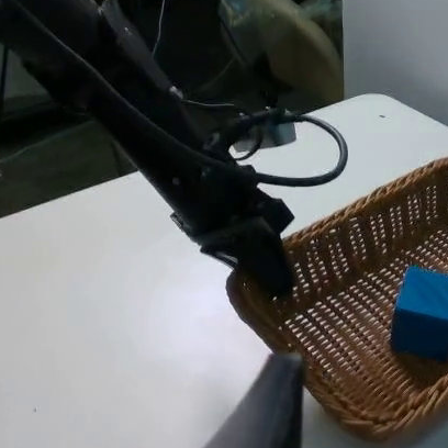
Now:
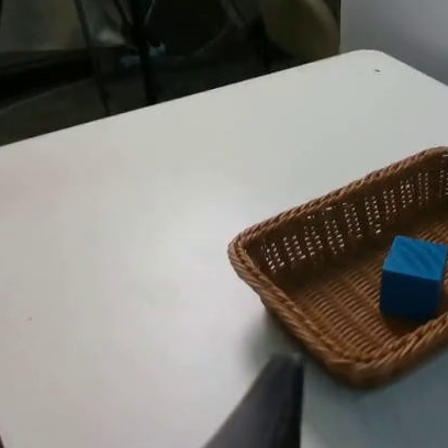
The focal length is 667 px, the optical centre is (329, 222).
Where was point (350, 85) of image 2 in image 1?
[355, 133]
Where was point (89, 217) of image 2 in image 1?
[92, 292]
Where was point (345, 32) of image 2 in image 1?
[348, 74]
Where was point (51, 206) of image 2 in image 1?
[53, 281]
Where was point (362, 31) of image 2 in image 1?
[366, 73]
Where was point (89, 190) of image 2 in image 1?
[92, 261]
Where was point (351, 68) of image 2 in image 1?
[356, 115]
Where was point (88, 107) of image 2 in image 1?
[95, 148]
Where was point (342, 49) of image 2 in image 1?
[347, 92]
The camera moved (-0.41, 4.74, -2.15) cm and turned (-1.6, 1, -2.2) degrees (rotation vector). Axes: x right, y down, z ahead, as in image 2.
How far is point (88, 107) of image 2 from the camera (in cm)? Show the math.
Match in image 1: (95, 148)
Lens distortion: small
Corrected for the turn = (95, 148) rotated by (1.6, -1, 2.2) degrees = (84, 119)
Disparity in y = 119 - 107 = 12 px
Pixels from centre = 119 - 222 = -103 px
Depth = (focal length * move down - pixels from centre * move ahead) / disparity = (667 * 4.74 - (-103) * (-2.15)) / 12 = (3161.58 - 221.45) / 12 = 2940.13 / 12 = 245.0 cm
